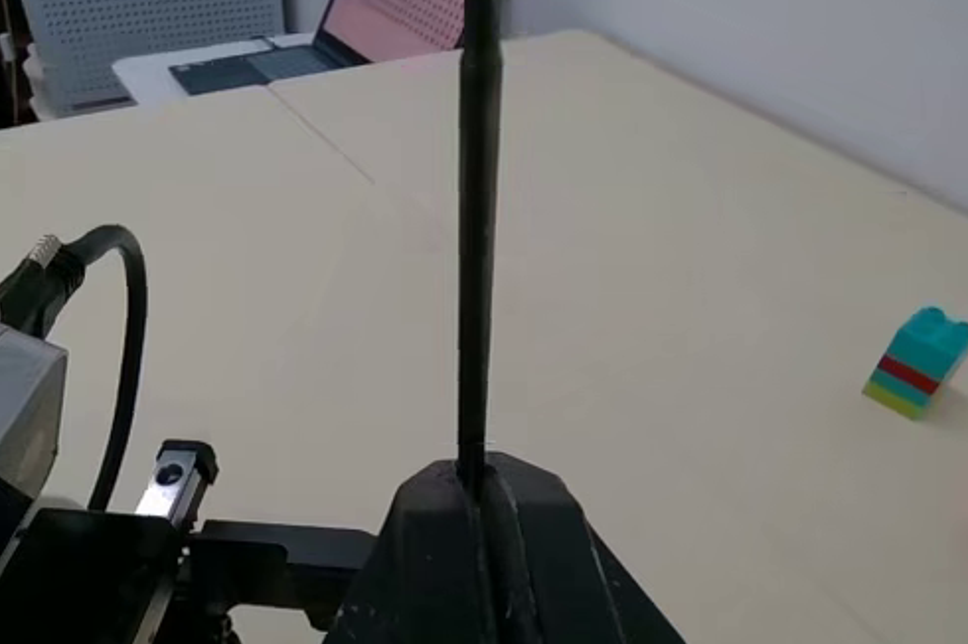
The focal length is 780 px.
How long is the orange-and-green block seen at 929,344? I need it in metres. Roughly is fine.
Best guess, 0.05 meters.
